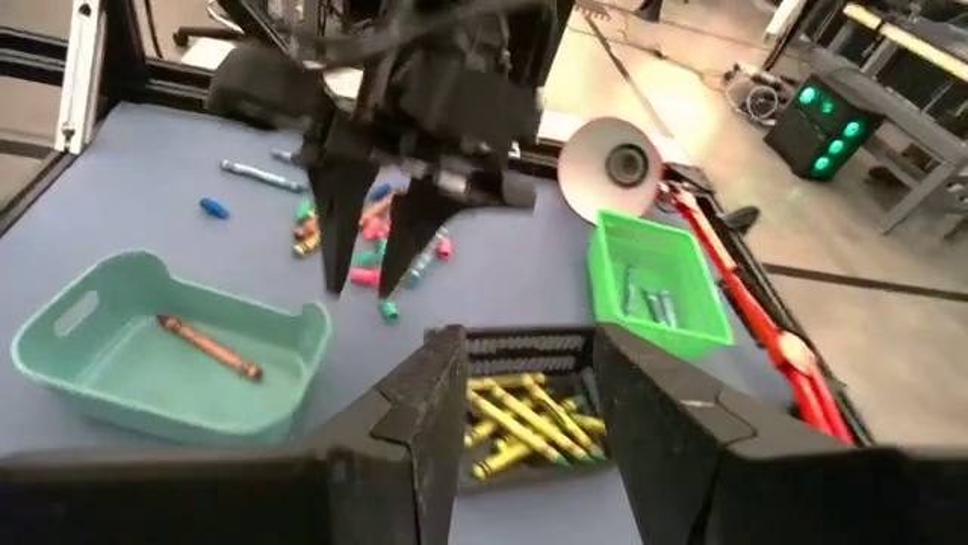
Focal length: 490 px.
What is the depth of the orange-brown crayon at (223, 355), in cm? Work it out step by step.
Actual size ≈ 9.1 cm
Opposite edges: (157, 315), (261, 378)
Size in pixels = √((261 − 157)² + (378 − 315)²) = 122 px
Distance = focal length × actual size ÷ size in pixels = 490 × 9.1 ÷ 122 = 36.5 cm
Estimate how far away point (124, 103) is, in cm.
52.8
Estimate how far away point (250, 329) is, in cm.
35.9
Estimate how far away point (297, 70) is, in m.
0.212
